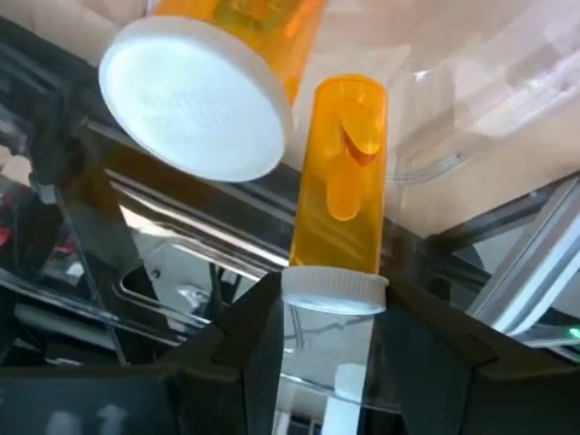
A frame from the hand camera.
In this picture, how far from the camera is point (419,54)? 14.0 cm or so.
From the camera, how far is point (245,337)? Close to 6.9 cm.
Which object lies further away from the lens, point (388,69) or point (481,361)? Looks like point (388,69).
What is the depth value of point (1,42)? It's roughly 16.3 cm from the lens.
